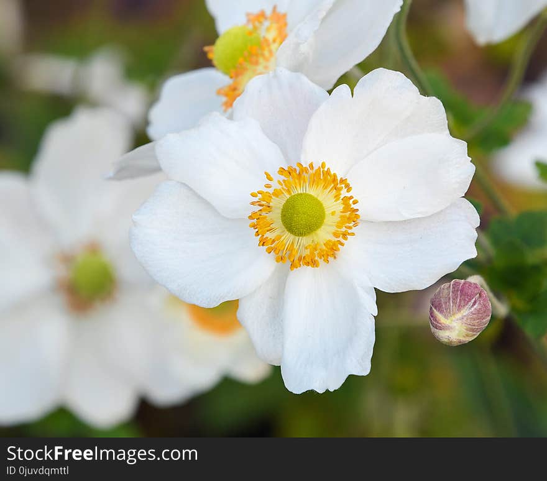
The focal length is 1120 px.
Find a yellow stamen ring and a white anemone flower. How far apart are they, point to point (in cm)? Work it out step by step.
Yellow stamen ring: at (304, 215), depth: about 22.5 cm
White anemone flower: at (309, 215), depth: about 22.5 cm
Gap in the image plane: about 0.1 cm
Depth gap = 22.5 - 22.5 = 0.0 cm
Total distance = sqrt(gap in the image plane^2 + depth gap^2) = sqrt(0.1^2 + 0.0^2) = 0.1 cm
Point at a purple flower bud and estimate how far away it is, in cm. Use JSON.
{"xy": [459, 312], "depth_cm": 21.4}
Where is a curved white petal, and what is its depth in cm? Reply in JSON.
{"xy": [369, 119], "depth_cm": 22.2}
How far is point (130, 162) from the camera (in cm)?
23.3
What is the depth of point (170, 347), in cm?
33.3
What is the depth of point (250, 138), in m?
0.22
